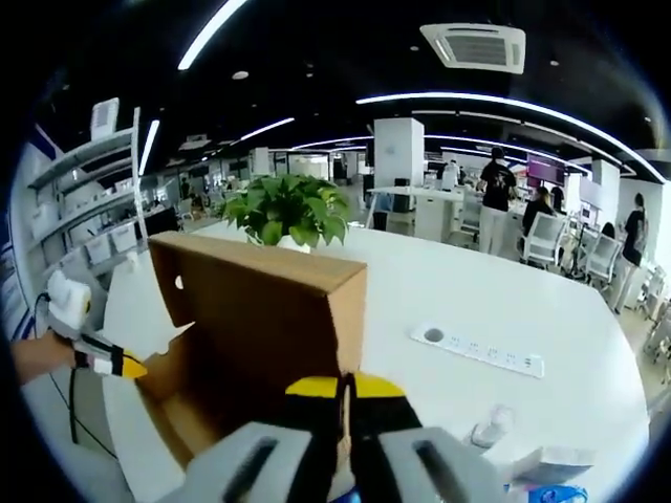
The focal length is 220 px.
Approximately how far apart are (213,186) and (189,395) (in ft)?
21.843

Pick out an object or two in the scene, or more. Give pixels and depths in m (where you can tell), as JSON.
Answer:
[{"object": "lid", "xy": [252, 304]}, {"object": "power strip", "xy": [477, 349], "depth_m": 0.347}, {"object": "clear bottle", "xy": [491, 428]}]

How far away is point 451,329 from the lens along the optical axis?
409mm

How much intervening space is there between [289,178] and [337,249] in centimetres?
36.8

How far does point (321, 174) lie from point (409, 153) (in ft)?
8.219

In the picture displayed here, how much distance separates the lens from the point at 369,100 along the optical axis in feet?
10.694

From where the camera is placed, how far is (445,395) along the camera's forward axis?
0.888ft

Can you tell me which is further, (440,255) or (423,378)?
(440,255)

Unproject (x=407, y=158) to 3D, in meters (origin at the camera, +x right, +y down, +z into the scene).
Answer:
(1.521, -2.701, 4.750)

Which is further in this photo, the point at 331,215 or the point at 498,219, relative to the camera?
the point at 498,219

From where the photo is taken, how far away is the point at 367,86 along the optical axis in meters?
2.884

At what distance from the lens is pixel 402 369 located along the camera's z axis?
330 mm

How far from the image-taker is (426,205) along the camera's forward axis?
2.876 metres

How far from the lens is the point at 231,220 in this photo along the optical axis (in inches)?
22.50

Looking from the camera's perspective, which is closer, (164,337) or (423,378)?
(423,378)

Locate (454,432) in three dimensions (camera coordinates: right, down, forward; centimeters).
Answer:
(14.8, 22.1, 21.1)

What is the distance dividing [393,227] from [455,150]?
12.282 feet

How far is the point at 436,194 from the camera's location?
2861 mm
